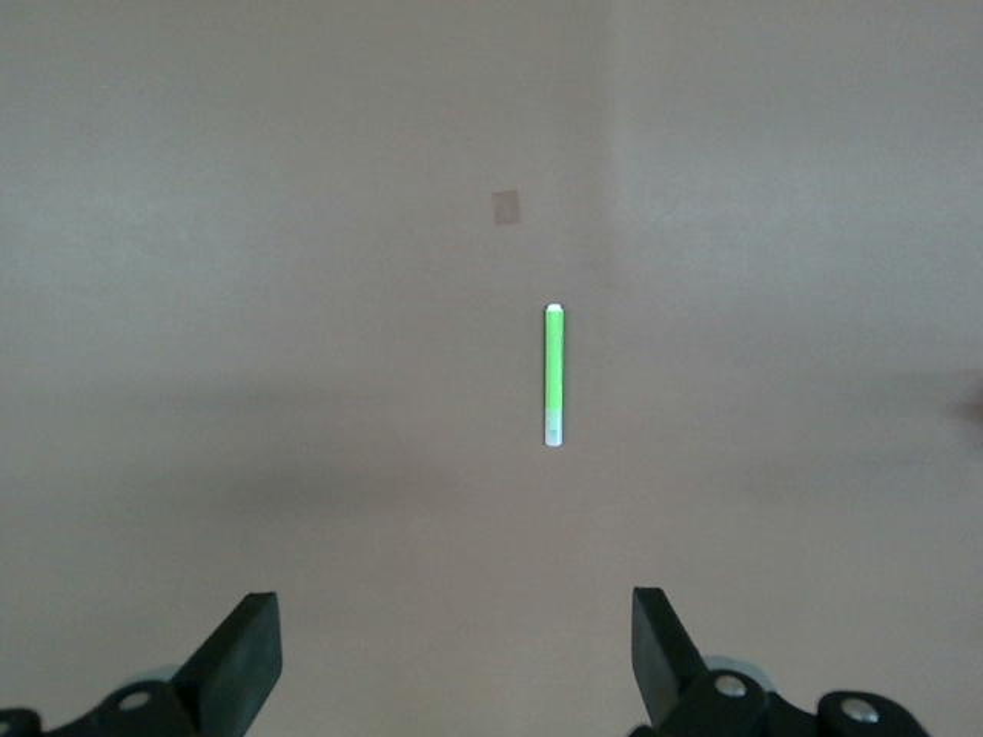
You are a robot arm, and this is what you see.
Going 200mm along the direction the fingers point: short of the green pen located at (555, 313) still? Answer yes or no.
Yes.
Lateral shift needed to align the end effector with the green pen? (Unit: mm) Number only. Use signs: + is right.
+64
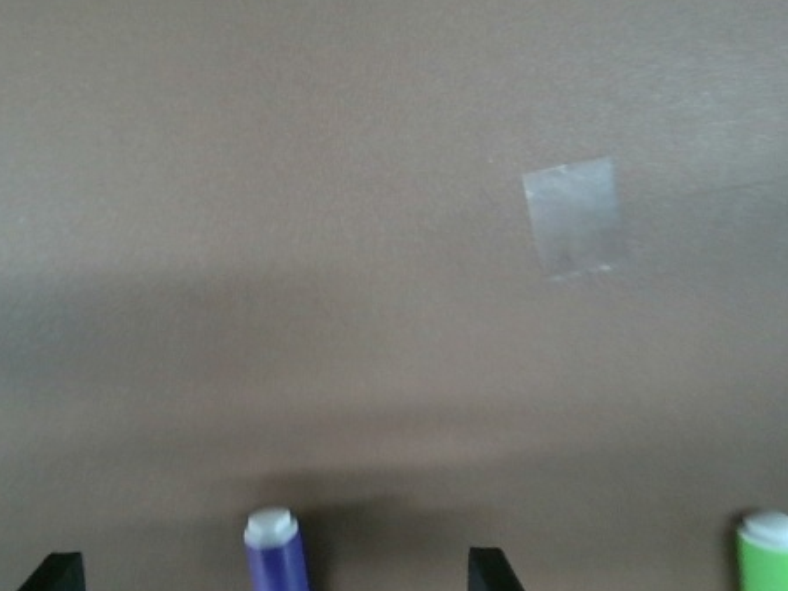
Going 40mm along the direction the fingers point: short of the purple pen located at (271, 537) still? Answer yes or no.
No.
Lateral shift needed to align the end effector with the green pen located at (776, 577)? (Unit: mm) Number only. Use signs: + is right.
+137
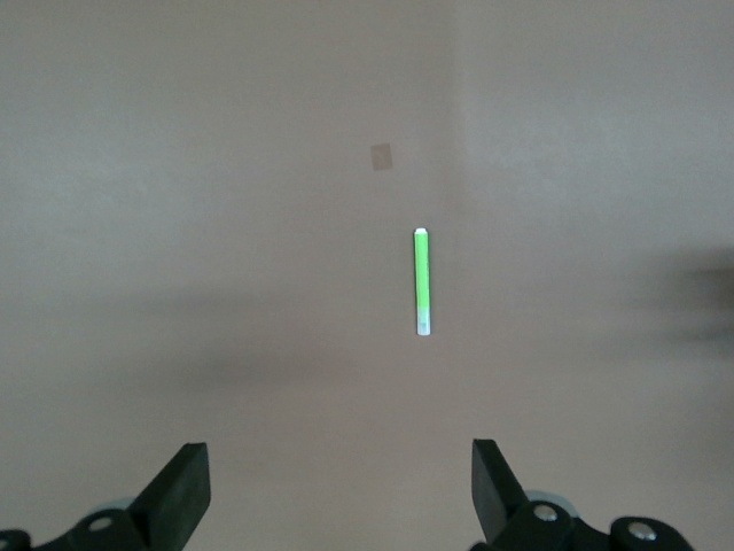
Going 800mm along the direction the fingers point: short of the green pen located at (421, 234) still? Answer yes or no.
No.
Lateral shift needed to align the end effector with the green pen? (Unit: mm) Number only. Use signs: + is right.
+71
